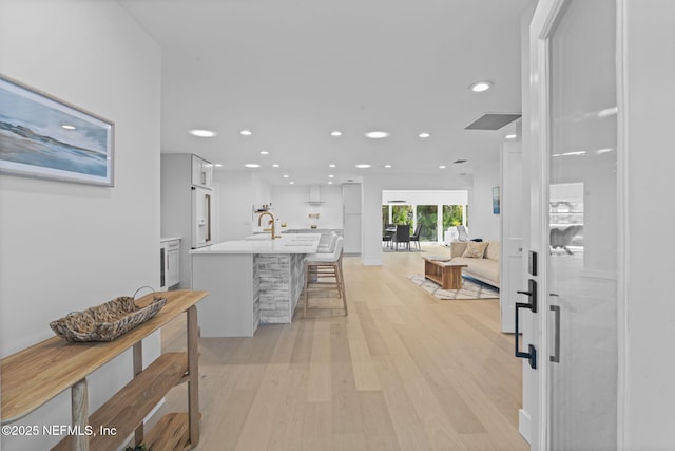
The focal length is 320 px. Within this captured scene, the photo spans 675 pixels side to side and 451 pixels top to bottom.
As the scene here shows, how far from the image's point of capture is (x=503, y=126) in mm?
4008

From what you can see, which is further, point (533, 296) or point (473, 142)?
point (473, 142)

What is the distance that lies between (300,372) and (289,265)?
4.64ft

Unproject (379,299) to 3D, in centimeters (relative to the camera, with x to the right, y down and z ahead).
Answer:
(65, 114, 490)

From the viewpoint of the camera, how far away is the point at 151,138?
209 cm

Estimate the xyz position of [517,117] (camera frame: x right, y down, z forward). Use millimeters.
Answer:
(2071, -1239, 3646)

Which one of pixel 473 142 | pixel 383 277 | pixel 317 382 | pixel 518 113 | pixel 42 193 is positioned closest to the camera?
pixel 42 193

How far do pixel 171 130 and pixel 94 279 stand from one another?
3.12 meters

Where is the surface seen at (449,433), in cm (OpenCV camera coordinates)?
(65, 120, 183)

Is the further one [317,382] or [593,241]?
[317,382]

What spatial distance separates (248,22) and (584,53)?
1768mm

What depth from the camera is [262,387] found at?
91.7 inches

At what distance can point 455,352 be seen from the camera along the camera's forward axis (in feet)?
9.66

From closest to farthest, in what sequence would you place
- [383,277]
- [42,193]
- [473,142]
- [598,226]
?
[598,226] → [42,193] → [473,142] → [383,277]

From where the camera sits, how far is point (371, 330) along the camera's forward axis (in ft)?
11.6

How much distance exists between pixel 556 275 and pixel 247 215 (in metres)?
7.41

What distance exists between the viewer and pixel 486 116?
3660 mm

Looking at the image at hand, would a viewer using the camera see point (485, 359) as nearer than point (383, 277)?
Yes

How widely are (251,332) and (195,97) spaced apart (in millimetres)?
2425

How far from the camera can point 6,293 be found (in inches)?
45.5

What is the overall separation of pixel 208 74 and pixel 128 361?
2.16 metres

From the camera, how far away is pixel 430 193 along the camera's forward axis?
1458 cm

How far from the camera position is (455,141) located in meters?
4.85
